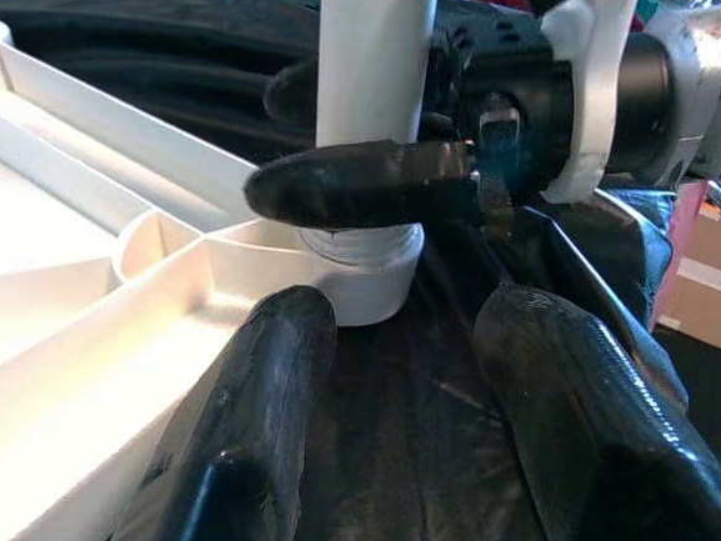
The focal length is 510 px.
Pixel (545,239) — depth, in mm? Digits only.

249

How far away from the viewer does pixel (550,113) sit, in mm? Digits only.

148

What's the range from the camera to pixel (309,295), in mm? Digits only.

95

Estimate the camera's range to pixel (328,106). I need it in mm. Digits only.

167

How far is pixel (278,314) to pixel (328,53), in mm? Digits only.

107

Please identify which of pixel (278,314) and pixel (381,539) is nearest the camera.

pixel (278,314)

